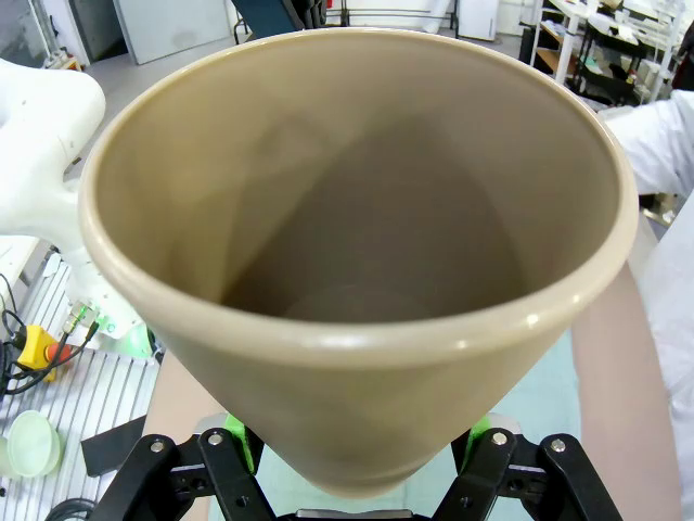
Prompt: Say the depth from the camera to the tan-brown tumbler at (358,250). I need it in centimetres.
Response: 14.2 centimetres

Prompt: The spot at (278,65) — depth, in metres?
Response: 0.100 metres

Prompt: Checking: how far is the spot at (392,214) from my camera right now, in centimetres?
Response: 13.0 centimetres

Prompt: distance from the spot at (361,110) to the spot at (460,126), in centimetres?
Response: 3.0 centimetres

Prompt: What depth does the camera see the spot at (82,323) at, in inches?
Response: 21.3 inches

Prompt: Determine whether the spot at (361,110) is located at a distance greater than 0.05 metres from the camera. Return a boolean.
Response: true

